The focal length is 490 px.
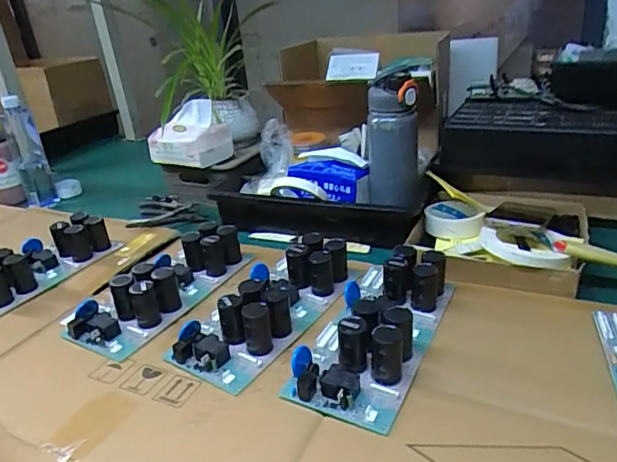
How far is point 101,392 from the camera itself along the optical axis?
1.694 ft

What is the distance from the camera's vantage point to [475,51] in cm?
112.2

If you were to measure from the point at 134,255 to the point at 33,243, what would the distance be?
16.6 centimetres

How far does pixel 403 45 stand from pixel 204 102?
444 millimetres

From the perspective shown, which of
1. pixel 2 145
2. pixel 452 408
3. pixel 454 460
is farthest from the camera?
pixel 2 145

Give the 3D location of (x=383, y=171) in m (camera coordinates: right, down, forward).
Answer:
(0.120, -0.096, 0.789)

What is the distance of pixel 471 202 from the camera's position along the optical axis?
75.5cm

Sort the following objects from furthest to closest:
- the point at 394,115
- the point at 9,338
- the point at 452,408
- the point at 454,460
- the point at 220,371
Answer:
the point at 394,115
the point at 9,338
the point at 220,371
the point at 452,408
the point at 454,460

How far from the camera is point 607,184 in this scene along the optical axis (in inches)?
31.62

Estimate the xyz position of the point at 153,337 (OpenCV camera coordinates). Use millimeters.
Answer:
(-185, 127, 585)

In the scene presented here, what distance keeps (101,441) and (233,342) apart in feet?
0.532

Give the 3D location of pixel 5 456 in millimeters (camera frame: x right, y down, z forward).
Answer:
(-280, 209, 454)

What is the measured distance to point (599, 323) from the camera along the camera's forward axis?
53.3 cm

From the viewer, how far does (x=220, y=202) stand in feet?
2.757

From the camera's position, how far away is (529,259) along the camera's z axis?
607 mm

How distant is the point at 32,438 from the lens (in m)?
0.471

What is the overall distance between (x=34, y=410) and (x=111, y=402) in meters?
0.081

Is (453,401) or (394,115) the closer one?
(453,401)

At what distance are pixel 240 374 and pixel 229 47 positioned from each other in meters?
0.798

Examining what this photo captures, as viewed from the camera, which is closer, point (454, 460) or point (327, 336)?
point (454, 460)

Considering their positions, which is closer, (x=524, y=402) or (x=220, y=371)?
(x=524, y=402)

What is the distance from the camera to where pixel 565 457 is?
40.3 cm

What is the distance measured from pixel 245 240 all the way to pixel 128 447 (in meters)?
0.430
